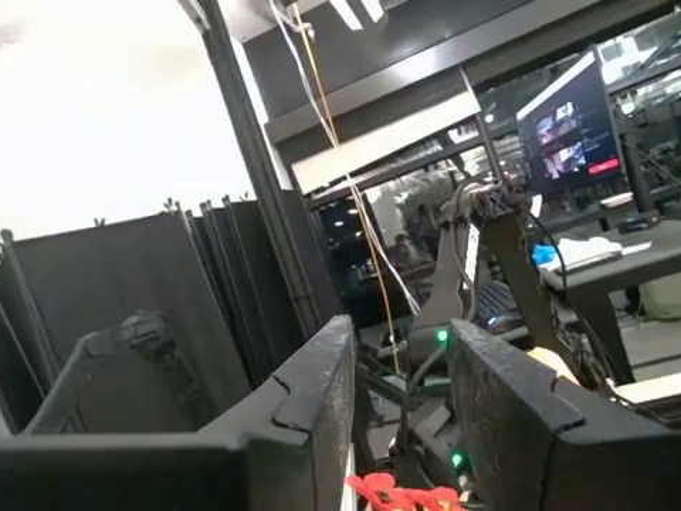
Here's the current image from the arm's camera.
7.5 feet: is the spot at pixel (382,169) farther than that from the camera? True or false?
True.
Which of the two, the spot at pixel (447,456) or the spot at pixel (152,114), is further from the camera?
The spot at pixel (152,114).
From the camera, how far is the spot at pixel (352,84) (feet)? A rough figure will do.
12 feet.
what is distance of the spot at pixel (200,251) to the camera
In feet, please. A rough figure will do.
9 feet.
I'd like the distance from the camera to the spot at pixel (668,115). In feet, please. A rough figure will do.
11 feet.
